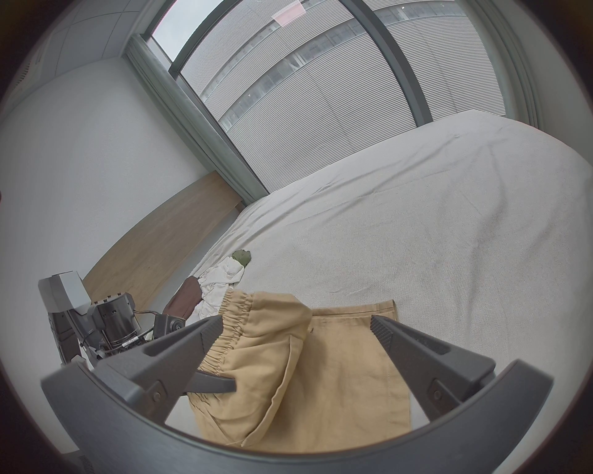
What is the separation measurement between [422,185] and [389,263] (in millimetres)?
253

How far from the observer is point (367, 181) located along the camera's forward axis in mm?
509

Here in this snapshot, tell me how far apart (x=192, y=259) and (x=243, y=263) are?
2.287 ft

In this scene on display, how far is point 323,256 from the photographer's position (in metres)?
0.367

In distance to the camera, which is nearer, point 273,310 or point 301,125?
point 273,310

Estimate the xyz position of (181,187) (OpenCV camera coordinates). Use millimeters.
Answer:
(-922, -415, 1101)

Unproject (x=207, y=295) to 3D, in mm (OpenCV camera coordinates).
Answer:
(-293, 191, 478)

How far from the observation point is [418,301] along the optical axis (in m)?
0.173

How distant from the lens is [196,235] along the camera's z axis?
1.056 metres

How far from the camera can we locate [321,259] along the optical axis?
14.21 inches

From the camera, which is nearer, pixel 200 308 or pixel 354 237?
pixel 354 237

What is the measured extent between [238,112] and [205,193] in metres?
0.735

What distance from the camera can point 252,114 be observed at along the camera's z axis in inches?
41.75

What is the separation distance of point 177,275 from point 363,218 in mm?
1112

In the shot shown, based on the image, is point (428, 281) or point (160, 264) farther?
point (160, 264)

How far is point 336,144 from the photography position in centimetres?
104.8

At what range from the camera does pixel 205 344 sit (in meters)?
0.067

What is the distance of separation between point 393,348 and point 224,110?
1662mm

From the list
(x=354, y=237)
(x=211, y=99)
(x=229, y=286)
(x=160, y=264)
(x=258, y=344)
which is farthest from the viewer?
(x=211, y=99)

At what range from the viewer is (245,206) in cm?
152.9

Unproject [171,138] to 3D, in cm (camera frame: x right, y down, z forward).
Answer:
(-110.4, -89.1, 105.4)

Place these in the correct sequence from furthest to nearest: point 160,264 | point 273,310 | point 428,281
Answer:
1. point 160,264
2. point 428,281
3. point 273,310

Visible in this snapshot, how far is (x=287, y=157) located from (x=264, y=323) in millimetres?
1305
